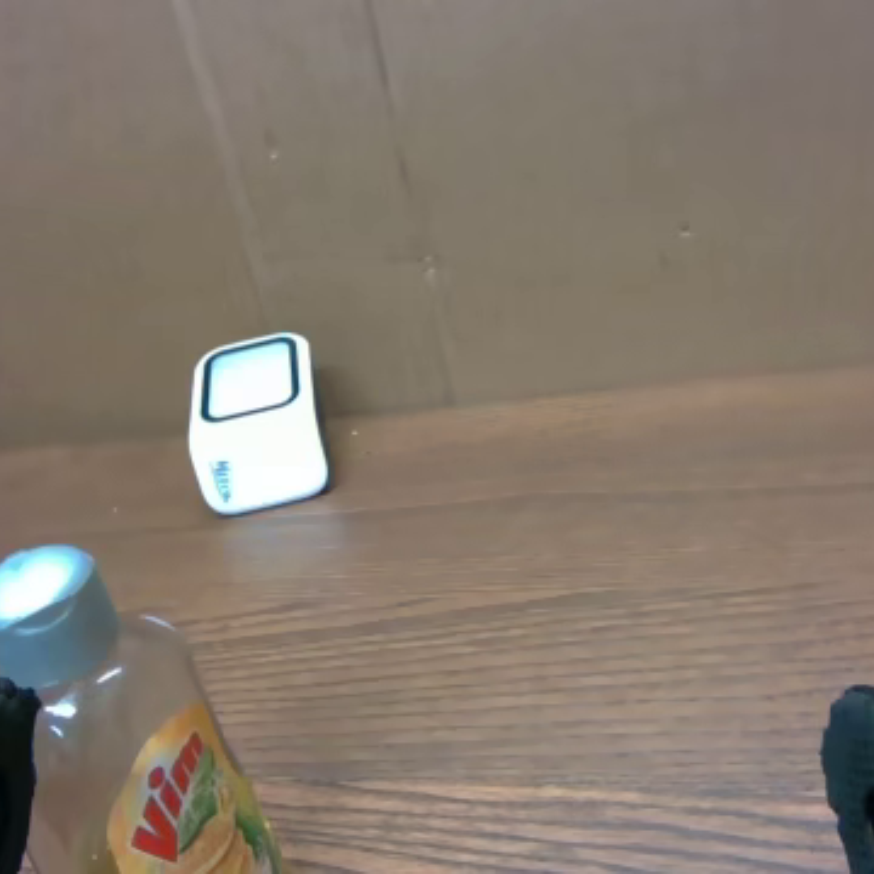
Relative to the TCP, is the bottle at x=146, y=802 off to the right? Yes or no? No
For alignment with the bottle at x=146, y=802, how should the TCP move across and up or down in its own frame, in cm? left 8.1 / down 10.4
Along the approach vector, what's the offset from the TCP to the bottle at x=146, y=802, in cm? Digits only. 7.6
